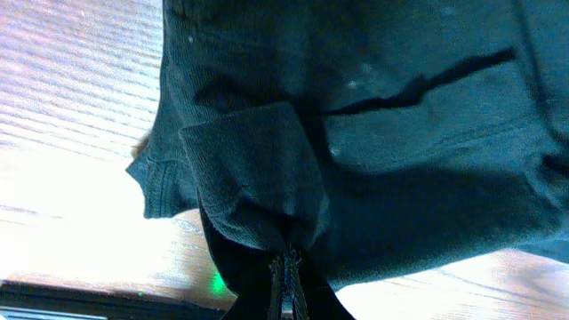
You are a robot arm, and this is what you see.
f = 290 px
Compare the depth of the surface at [186, 64] and the surface at [145, 194]. Which is farther? The surface at [145, 194].
Depth-wise, the surface at [476, 280] or the surface at [404, 73]: which comes first? The surface at [404, 73].
Depth order question: does the surface at [186, 101] come after the surface at [45, 161] going away from the camera? (yes/no) No.
Find the distance between the surface at [145, 194] and the surface at [404, 73]. Round it. Spell it out. Fourteen centimetres.
Range to the surface at [388, 220]? Round it. Spell it out. Sixteen centimetres.
